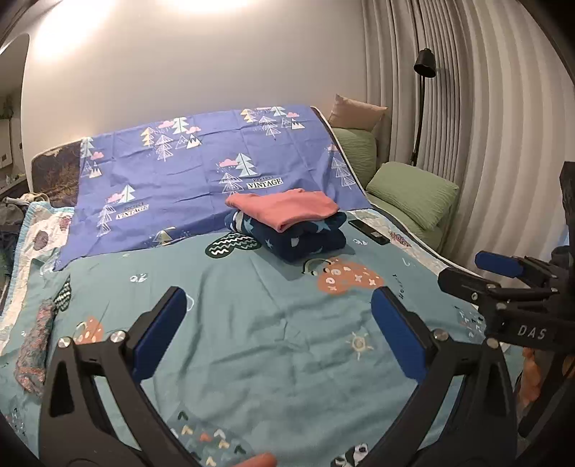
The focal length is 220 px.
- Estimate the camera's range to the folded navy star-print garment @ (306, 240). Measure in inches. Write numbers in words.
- Twenty inches
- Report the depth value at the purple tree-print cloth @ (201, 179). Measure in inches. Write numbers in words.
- Thirty-six inches
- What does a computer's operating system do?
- It manages the computer's hardware and lets other programs run on it.
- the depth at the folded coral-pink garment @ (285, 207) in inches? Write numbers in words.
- Eighteen inches
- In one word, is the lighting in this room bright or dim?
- Bright
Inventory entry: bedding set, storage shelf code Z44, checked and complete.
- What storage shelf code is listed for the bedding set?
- The bedding set's storage shelf code is Z44.
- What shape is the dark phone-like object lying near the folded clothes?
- A flat rectangle
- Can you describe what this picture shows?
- Black robotic grippers are positioned over a bed with a patterned teal sheet, a bluish-purple blanket with a tree print and a small pile of folded clothes, with cushions and pale curtains behind it.
